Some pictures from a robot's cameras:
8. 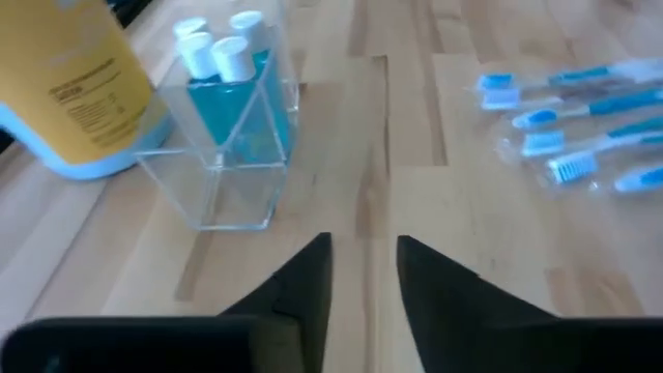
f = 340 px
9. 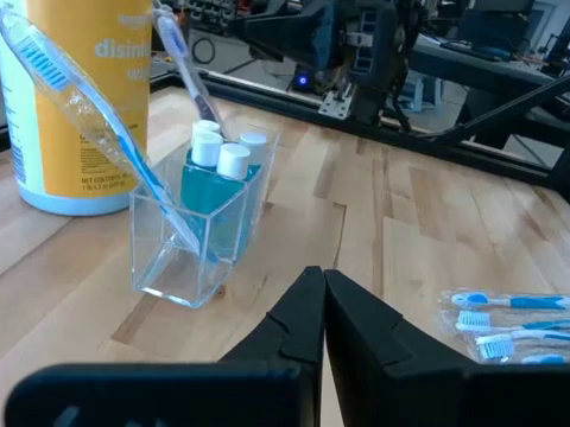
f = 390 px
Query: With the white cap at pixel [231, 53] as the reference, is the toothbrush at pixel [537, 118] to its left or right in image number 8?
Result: right
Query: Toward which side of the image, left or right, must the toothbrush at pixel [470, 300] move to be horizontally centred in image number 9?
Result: left
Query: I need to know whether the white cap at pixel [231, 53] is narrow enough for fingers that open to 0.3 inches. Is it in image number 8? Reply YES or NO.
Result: NO
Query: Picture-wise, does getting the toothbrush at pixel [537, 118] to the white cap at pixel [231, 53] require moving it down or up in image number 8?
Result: up
